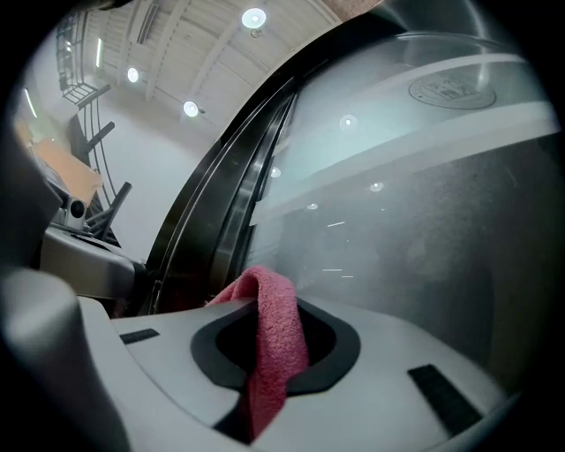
how far is point <209, 112> from point <235, 129> in real life
Give it in meters. -> 4.63
How far is point <186, 138> from where the picture was taken? Give it in meters. -> 4.27
As seen in the photo, which lies farther from the camera: point <192, 178> or point <161, 172>? -> point <161, 172>
If you measured from the camera, how much farther would point <209, 112> be than point <235, 129>? Give it in meters. -> 2.55
Checking: how far is point <175, 170> from my camera right now? Give it in meters. -> 3.82
